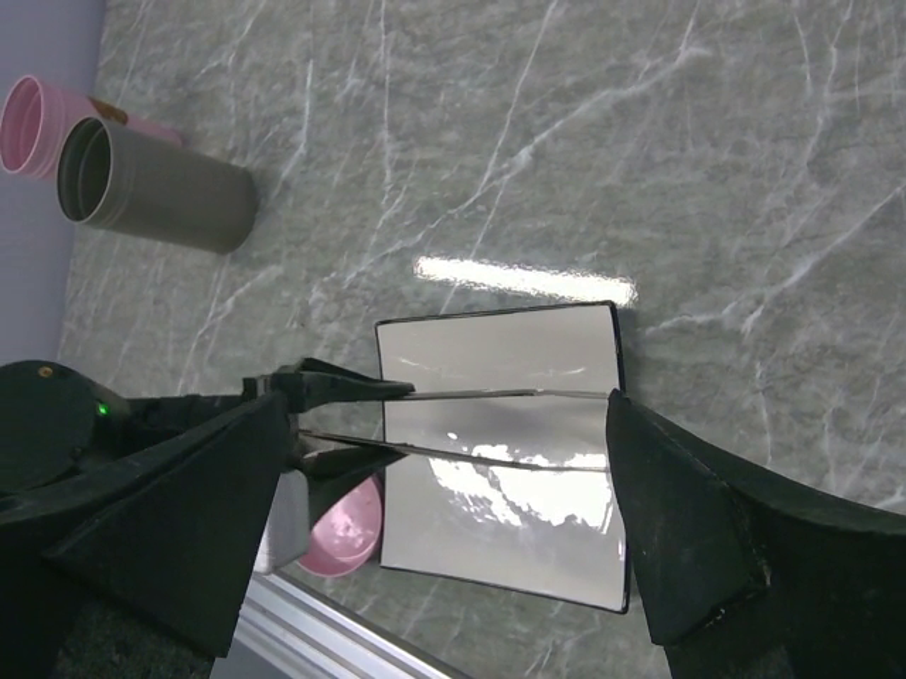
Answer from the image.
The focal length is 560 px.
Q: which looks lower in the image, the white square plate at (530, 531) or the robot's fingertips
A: the white square plate at (530, 531)
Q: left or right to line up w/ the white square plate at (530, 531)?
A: right
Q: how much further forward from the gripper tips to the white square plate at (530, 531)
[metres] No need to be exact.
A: 0.08
